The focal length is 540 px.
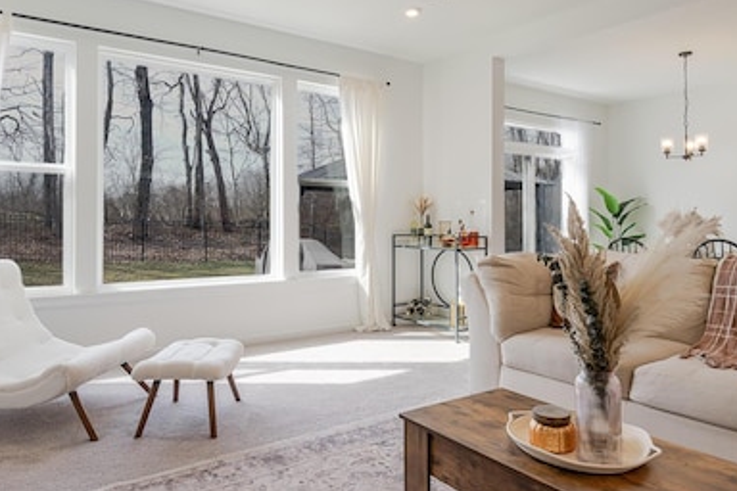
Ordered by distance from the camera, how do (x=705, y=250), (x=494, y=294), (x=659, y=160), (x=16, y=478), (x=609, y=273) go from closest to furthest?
(x=609, y=273)
(x=16, y=478)
(x=494, y=294)
(x=705, y=250)
(x=659, y=160)

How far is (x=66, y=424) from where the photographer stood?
9.06ft

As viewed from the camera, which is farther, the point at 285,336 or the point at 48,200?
the point at 285,336

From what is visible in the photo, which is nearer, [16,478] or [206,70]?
[16,478]

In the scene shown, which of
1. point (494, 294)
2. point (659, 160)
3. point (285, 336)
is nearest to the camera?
point (494, 294)

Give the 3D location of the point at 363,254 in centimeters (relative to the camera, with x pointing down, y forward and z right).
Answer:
(7, 512, -5)

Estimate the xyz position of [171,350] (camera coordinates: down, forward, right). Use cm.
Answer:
(55, 288, -105)

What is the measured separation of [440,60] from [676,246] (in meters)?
4.57

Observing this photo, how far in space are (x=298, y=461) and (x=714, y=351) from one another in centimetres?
187

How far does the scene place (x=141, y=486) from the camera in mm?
2133

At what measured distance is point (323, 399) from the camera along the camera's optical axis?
317 centimetres

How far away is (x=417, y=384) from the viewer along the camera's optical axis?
3.49 m

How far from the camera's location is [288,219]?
4.79 meters

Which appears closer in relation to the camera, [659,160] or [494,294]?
[494,294]

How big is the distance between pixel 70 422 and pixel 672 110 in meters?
7.20

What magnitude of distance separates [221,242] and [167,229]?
0.46 metres

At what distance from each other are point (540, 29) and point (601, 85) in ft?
8.00

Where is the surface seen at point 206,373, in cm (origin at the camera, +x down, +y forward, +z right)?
(61, 262, -78)

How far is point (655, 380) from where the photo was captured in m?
2.25

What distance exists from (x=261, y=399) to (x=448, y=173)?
3093 mm

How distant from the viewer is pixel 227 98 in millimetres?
4519

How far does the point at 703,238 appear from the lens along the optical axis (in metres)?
1.24

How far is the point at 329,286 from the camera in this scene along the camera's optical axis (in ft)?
16.5
